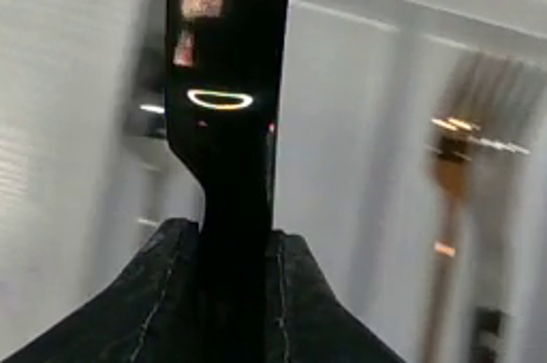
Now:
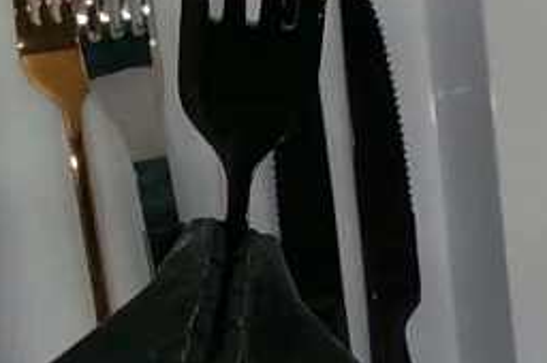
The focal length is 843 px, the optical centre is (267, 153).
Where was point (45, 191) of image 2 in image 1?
[417, 257]
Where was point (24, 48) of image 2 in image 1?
[437, 153]
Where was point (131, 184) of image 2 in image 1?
[473, 272]
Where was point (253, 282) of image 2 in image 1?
on the gripper
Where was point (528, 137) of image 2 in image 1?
out of view
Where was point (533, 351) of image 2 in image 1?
out of view
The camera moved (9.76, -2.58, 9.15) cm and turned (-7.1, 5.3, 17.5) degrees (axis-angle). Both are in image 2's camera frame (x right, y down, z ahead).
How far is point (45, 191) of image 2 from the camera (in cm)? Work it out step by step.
Match in image 1: (417, 257)
Lens distortion: small
With the camera's turn undone = (417, 257) rotated by (7.1, -5.3, -17.5) degrees = (346, 116)
Disparity in x = 346 - 45 = 301 px
Pixels from centre = 346 - 267 = 79 px
Depth = (focal length × move right - pixels from centre × move ahead) / disparity = (843 × 9.76 - 79 × 9.15) / 301 = (8227.68 - 722.85) / 301 = 7504.83 / 301 = 24.9 cm
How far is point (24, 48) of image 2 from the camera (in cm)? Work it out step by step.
Match in image 1: (437, 153)
Lens distortion: small
With the camera's turn undone = (437, 153) rotated by (7.1, -5.3, -17.5) degrees = (336, 11)
Disparity in x = 336 - 24 = 312 px
Pixels from centre = 336 - 267 = 69 px
Depth = (focal length × move right - pixels from centre × move ahead) / disparity = (843 × 9.76 - 69 × 9.15) / 312 = (8227.68 - 631.35) / 312 = 7596.33 / 312 = 24.3 cm
